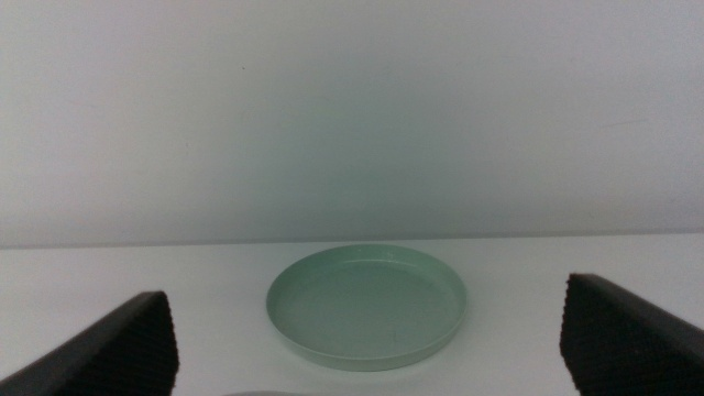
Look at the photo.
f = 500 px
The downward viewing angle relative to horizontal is 24 degrees.
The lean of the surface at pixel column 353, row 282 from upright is 89 degrees.
